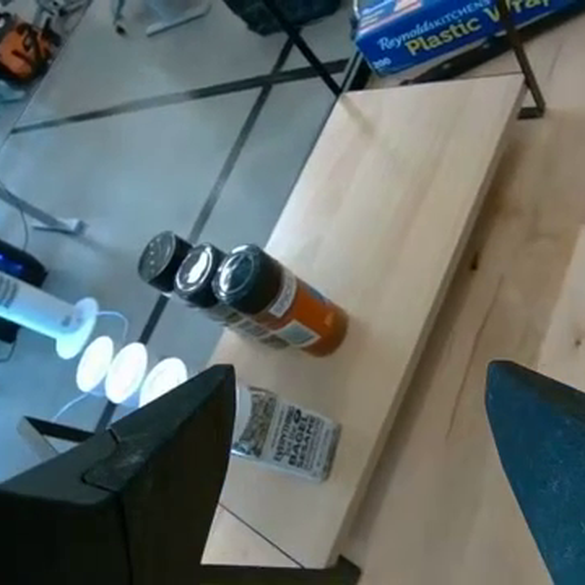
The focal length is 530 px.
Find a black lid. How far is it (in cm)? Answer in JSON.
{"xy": [164, 252], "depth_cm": 39.7}
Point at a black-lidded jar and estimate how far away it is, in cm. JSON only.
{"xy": [194, 281], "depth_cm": 37.0}
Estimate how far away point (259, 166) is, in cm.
209.5
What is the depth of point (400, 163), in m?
0.450
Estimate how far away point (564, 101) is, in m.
0.431
